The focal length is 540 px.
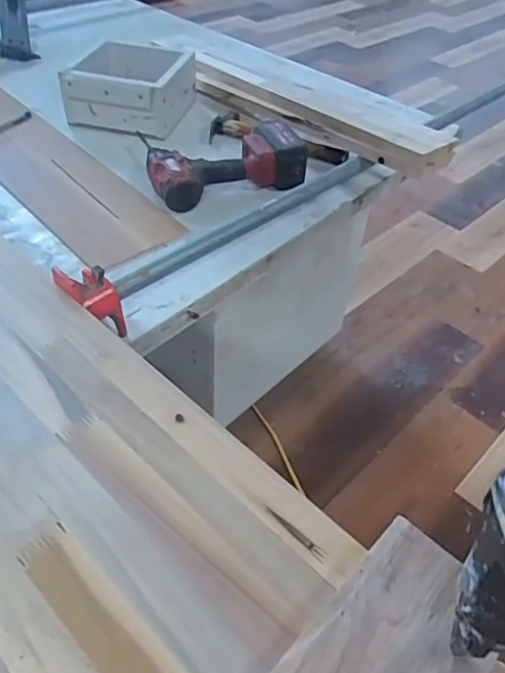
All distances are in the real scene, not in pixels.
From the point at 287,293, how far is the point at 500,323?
0.85 meters

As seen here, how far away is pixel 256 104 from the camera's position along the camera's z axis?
1022 millimetres

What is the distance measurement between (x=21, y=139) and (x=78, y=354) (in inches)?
23.92

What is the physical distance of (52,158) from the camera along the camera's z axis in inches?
36.30

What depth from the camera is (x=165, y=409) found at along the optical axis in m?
0.49

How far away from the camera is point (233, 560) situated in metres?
0.40

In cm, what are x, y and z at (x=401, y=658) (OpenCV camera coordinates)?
(9.4, 20.4, 33.7)

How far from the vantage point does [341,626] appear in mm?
348

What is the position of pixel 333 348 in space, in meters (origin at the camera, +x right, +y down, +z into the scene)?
(0.244, 0.037, 1.604)

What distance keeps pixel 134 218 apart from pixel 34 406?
411mm

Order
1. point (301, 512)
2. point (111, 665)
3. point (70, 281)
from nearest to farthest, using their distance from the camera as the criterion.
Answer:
point (111, 665) < point (301, 512) < point (70, 281)

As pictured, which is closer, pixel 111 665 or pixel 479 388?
pixel 111 665

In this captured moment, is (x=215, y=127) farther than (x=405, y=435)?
No

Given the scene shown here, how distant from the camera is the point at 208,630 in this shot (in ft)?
1.19

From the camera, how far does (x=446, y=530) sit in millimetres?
1270

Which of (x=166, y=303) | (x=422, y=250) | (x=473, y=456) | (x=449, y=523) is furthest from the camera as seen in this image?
(x=422, y=250)

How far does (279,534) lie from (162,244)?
0.49 metres

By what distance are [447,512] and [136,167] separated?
105.3 centimetres

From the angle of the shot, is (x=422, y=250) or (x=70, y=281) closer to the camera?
(x=70, y=281)

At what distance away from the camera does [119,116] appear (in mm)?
972

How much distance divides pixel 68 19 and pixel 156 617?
143.7 centimetres

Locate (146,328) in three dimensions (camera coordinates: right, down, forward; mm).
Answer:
(-133, -10, 673)

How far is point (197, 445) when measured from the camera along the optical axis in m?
0.46
